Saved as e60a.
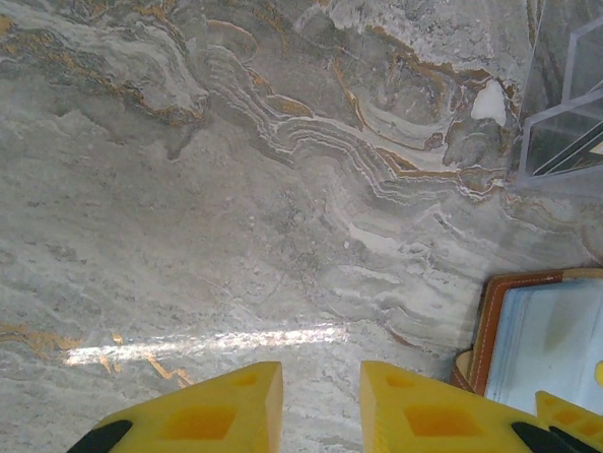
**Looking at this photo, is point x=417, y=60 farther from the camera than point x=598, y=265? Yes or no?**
No.

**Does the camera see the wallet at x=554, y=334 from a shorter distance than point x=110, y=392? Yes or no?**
No.

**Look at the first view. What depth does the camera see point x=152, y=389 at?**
14.2cm.

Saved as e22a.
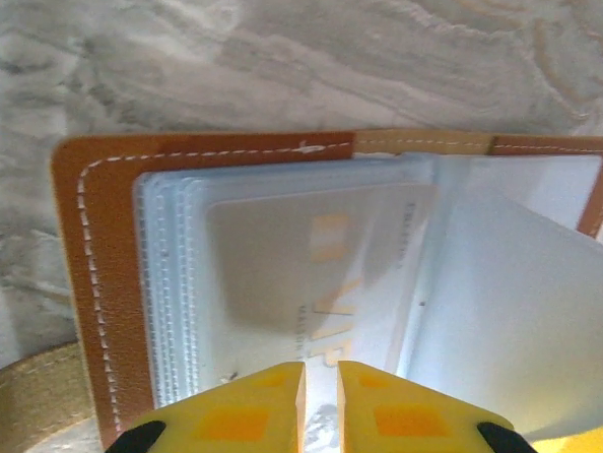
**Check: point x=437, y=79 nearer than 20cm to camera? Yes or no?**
Yes.

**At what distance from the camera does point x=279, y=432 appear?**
6.0cm.

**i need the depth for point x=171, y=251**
7.5cm.

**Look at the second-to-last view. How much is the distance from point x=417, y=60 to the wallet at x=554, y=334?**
16.7cm.

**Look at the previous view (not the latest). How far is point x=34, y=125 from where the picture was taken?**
11.1cm.

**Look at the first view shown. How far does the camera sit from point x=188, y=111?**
12.5cm.

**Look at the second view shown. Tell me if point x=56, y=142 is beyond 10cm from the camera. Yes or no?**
No.

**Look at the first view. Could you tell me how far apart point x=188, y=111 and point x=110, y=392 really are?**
9.8cm.

